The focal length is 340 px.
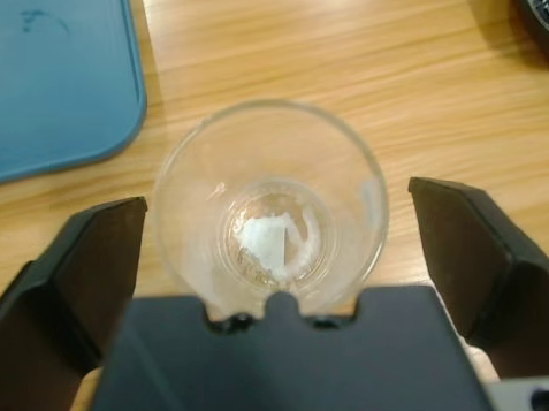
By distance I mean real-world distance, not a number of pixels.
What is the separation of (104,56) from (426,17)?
0.648 ft

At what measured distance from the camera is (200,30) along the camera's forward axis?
21.7cm

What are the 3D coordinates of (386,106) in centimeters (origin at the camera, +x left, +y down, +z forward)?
(-6.5, -5.8, 20.1)

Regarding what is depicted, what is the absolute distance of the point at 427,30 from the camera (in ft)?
0.691

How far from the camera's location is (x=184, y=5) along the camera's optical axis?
8.72 inches

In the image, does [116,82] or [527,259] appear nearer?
[527,259]

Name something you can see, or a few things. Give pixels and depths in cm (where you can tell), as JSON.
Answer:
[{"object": "small clear tumbler", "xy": [271, 212]}, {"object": "teal tray", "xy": [7, 52], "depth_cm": 21.8}]

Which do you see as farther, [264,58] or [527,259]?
[264,58]

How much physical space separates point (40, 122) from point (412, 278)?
23.1cm

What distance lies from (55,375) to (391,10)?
24.3 cm

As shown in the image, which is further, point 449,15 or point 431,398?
point 449,15

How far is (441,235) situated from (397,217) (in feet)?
0.292

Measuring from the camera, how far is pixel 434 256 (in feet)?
0.341

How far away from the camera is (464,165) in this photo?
7.55 inches

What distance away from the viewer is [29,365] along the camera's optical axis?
68 millimetres

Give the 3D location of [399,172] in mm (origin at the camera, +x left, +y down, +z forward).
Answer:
(-71, -19, 193)

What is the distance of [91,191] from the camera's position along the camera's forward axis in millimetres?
197

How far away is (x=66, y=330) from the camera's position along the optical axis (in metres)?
0.077
